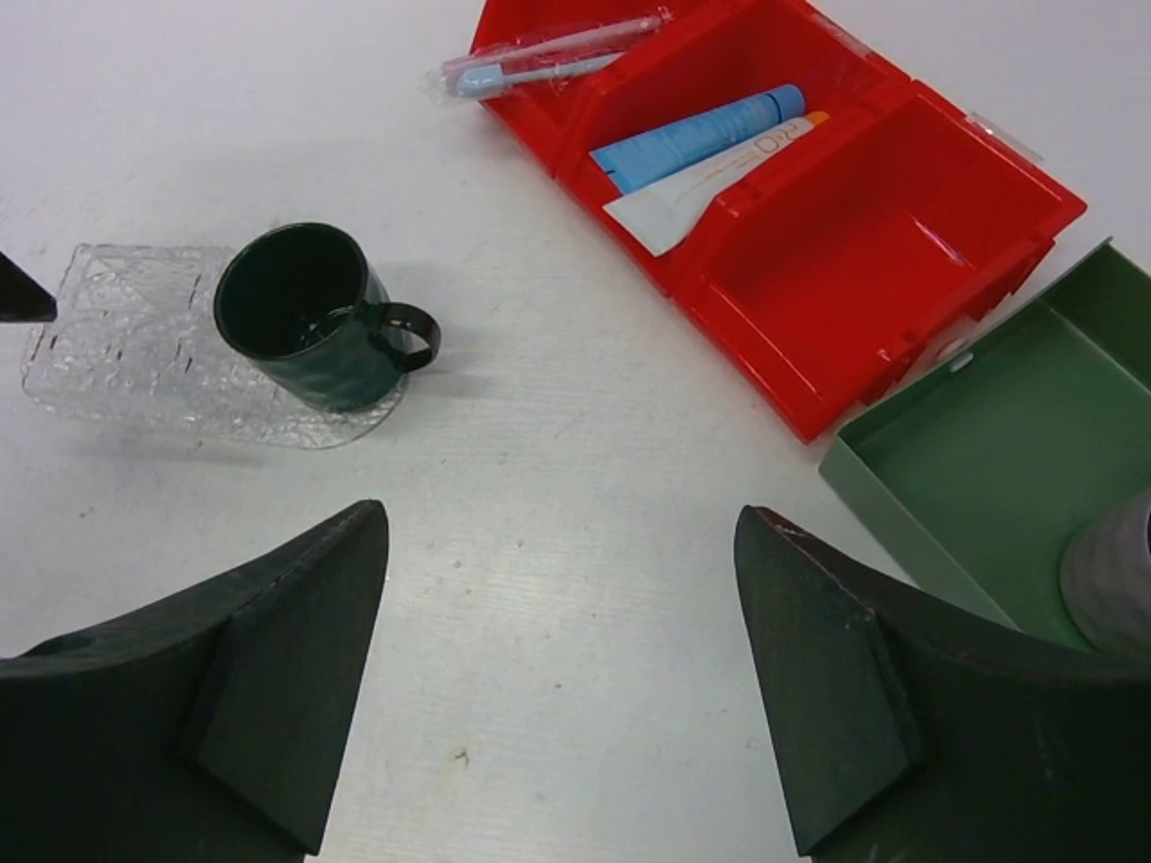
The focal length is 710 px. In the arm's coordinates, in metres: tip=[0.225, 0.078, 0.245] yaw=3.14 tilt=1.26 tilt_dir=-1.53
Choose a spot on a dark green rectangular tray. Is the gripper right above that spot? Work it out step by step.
Dark green rectangular tray: at (973, 471)
Going straight down, the gripper lands at: (626, 637)
Gap right in the image ≈ 0.195 m
Gap up in the image ≈ 0.084 m
Image right, in the arm's axes = (cos(yaw), sin(yaw)) = (cos(3.14), sin(3.14)) = (-1.000, 0.002)
Image up, in the arm's axes = (-sin(yaw), cos(yaw)) = (-0.002, -1.000)
Move = gap right · image right + gap up · image up = 0.195 · (-1.000, 0.002) + 0.084 · (-0.002, -1.000) = (-0.195, -0.084) m
Target = tip + move = (0.225, 0.078) + (-0.195, -0.084) = (0.030, -0.006) m
Distance to move = √((-0.195)² + (-0.084)²) = 0.212 m
Lined up (within 0.02 m)? 0.212 ≥ 0.02, so no
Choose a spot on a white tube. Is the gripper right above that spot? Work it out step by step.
White tube: at (657, 214)
Going straight down, the gripper lands at: (626, 637)
Gap right in the image ≈ 0.029 m
Gap up in the image ≈ 0.234 m
Image right, in the arm's axes = (cos(yaw), sin(yaw)) = (cos(3.14), sin(3.14)) = (-1.000, 0.002)
Image up, in the arm's axes = (-sin(yaw), cos(yaw)) = (-0.002, -1.000)
Move = gap right · image right + gap up · image up = 0.029 · (-1.000, 0.002) + 0.234 · (-0.002, -1.000) = (-0.029, -0.234) m
Target = tip + move = (0.225, 0.078) + (-0.029, -0.234) = (0.196, -0.156) m
Distance to move = √((-0.029)² + (-0.234)²) = 0.236 m
Lined up (within 0.02 m)? 0.236 ≥ 0.02, so no
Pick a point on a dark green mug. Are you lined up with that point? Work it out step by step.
Dark green mug: at (306, 310)
Going straight down, the gripper lands at: (626, 637)
Gap right in the image ≈ -0.195 m
Gap up in the image ≈ 0.201 m
Image right, in the arm's axes = (cos(yaw), sin(yaw)) = (cos(3.14), sin(3.14)) = (-1.000, 0.002)
Image up, in the arm's axes = (-sin(yaw), cos(yaw)) = (-0.002, -1.000)
Move = gap right · image right + gap up · image up = -0.195 · (-1.000, 0.002) + 0.201 · (-0.002, -1.000) = (0.195, -0.201) m
Target = tip + move = (0.225, 0.078) + (0.195, -0.201) = (0.420, -0.123) m
Distance to move = √(0.195² + (-0.201)²) = 0.280 m
Lined up (within 0.02 m)? 0.280 ≥ 0.02, so no
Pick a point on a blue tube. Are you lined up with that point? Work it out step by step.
Blue tube: at (641, 160)
Going straight down, the gripper lands at: (626, 637)
Gap right in the image ≈ 0.021 m
Gap up in the image ≈ 0.281 m
Image right, in the arm's axes = (cos(yaw), sin(yaw)) = (cos(3.14), sin(3.14)) = (-1.000, 0.002)
Image up, in the arm's axes = (-sin(yaw), cos(yaw)) = (-0.002, -1.000)
Move = gap right · image right + gap up · image up = 0.021 · (-1.000, 0.002) + 0.281 · (-0.002, -1.000) = (-0.022, -0.281) m
Target = tip + move = (0.225, 0.078) + (-0.022, -0.281) = (0.203, -0.203) m
Distance to move = √((-0.022)² + (-0.281)²) = 0.282 m
Lined up (within 0.02 m)? 0.282 ≥ 0.02, so no
